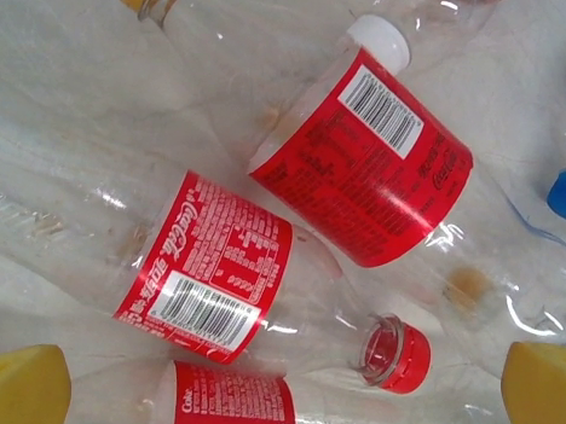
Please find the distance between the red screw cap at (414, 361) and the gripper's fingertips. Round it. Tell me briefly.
Something like 12 centimeters.

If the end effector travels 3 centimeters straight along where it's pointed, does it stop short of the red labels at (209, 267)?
Yes

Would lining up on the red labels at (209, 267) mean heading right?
No

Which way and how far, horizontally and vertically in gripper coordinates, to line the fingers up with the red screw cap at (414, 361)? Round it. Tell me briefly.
Shift 6 centimeters right and 8 centimeters down.

